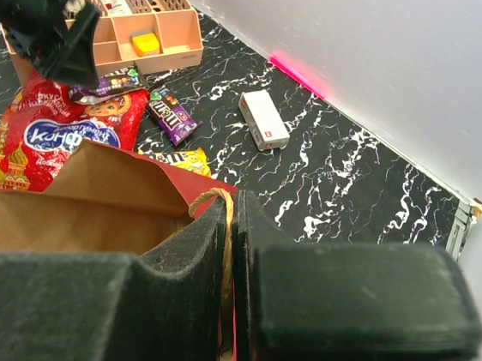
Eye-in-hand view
Q: is the small white box at [262, 119] less than 10 centimetres across
Return a boolean.
A: true
Q: For a robot that picked up the small white box at [262, 119], which way would it carry it to reach the paper bag at [90, 198], left or right in the frame?
A: left
Q: The small white box at [262, 119] stays where it is. Does the paper bag at [90, 198] need to move up or down in the image to get there?
A: up
Q: To get to the paper bag at [90, 198], which way along the depth axis does the small white box at [262, 119] move, closer to the camera or farther from it?
A: closer
